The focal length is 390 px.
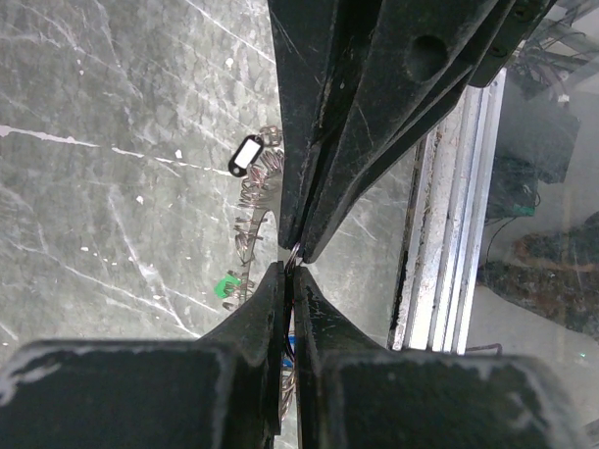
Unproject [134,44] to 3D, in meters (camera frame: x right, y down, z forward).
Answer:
(-0.167, -0.182, 0.384)

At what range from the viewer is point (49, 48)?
0.37m

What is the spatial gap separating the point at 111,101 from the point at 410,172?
325 millimetres

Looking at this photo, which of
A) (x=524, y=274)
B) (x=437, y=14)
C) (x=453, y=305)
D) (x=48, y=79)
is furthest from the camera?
(x=524, y=274)

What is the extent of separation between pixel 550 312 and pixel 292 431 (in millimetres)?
344

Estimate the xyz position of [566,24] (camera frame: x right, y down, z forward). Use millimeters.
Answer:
(644, -482, 928)

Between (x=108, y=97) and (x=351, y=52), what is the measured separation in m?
0.36

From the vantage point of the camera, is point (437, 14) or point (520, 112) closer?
point (437, 14)

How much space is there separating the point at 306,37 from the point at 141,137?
338 mm

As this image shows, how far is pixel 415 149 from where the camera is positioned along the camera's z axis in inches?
17.34

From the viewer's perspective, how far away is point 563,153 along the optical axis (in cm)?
49.4

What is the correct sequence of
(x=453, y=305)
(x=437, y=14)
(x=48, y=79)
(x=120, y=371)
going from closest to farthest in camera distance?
(x=120, y=371) → (x=437, y=14) → (x=48, y=79) → (x=453, y=305)

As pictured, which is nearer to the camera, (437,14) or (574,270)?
(437,14)

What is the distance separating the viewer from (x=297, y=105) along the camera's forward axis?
98 millimetres

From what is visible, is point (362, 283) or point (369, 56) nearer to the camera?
point (369, 56)

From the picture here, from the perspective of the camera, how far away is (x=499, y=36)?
0.340ft

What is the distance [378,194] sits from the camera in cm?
42.9

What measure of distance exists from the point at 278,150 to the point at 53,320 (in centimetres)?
27.4

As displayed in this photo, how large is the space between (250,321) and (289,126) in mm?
53

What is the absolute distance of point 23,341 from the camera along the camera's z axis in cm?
35.2

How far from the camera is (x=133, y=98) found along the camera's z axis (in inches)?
15.01

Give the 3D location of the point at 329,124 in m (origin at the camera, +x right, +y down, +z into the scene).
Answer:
(0.008, -0.027, 0.104)

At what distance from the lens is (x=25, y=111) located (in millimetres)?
361
